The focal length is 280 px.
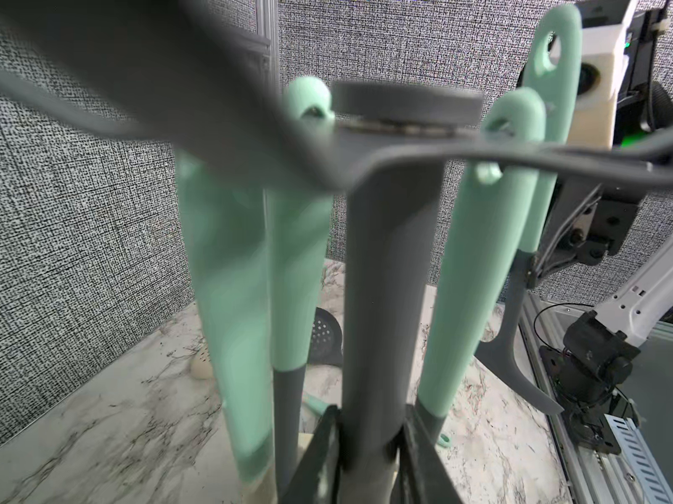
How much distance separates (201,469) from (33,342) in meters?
0.28

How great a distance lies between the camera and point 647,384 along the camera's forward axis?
0.50 metres

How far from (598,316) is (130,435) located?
2.240ft

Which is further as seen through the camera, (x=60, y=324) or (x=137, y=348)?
(x=137, y=348)

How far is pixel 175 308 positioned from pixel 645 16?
0.74 m

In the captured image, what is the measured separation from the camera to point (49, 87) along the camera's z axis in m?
0.38

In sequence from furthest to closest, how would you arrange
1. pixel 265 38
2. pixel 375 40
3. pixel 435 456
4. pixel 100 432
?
pixel 265 38, pixel 375 40, pixel 100 432, pixel 435 456

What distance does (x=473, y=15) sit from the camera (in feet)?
1.78

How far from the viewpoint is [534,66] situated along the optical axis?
4.07 inches

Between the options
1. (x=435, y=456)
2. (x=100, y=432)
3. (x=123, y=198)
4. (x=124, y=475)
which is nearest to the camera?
(x=435, y=456)

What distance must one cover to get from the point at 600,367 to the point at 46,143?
81.2 centimetres

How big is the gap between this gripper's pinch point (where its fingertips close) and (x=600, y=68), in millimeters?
189

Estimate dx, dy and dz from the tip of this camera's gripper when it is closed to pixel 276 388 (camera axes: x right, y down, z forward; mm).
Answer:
(-32, -4, 15)

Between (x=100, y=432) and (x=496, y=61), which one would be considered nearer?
(x=100, y=432)

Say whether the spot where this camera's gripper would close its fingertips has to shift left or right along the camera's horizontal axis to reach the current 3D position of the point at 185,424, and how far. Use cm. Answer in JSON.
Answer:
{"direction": "left", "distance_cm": 21.2}

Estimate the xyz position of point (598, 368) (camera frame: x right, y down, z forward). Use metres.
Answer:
(0.400, 0.166, 0.387)

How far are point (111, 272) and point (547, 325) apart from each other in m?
0.86

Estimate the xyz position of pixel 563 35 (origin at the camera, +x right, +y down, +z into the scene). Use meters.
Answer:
(0.080, -0.072, 0.093)

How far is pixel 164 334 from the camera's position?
1.753 feet

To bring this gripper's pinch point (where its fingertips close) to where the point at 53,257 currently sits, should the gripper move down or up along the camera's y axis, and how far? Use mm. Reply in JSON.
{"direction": "up", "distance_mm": 45}

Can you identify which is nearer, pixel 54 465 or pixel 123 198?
pixel 54 465

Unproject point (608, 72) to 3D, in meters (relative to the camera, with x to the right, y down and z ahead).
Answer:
(0.137, -0.085, 0.129)

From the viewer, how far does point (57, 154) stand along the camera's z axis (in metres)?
0.40

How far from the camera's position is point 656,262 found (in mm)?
359

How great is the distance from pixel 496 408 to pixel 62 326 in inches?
26.38

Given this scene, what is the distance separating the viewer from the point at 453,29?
1.847 ft

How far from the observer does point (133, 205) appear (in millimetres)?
507
